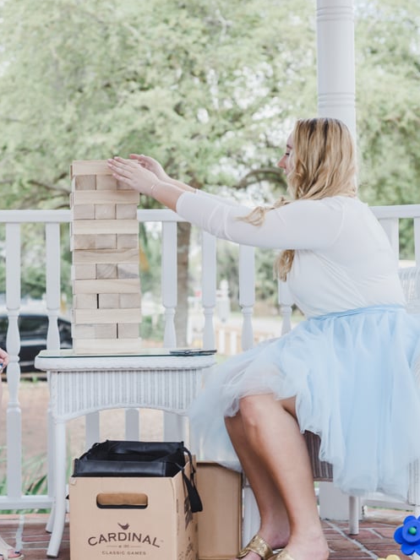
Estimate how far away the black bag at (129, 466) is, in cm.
243.8
